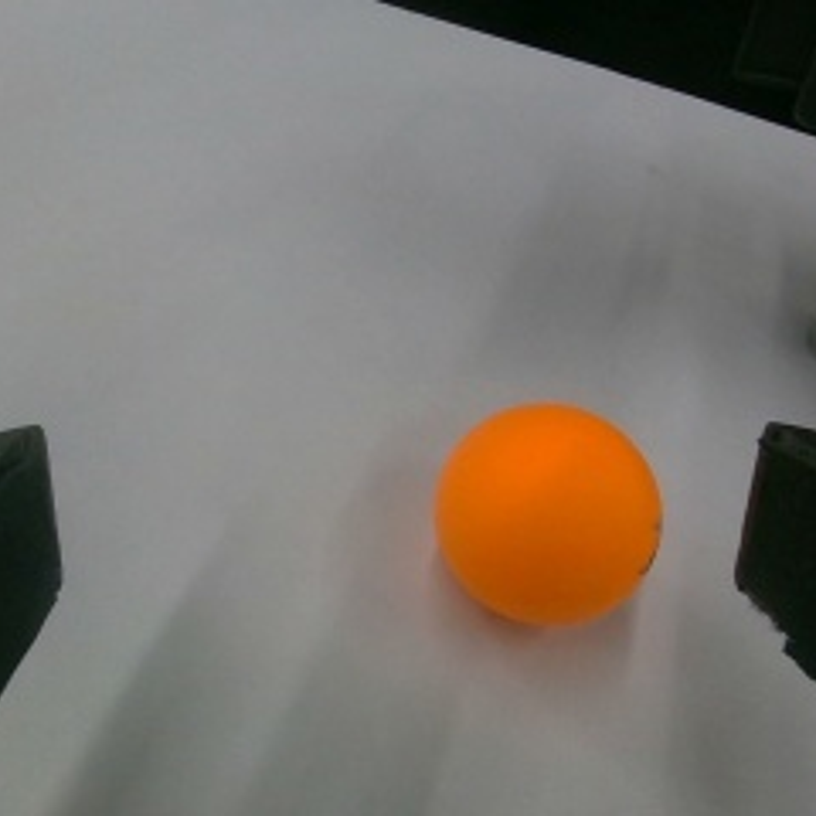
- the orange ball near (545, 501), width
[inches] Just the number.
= 1.5
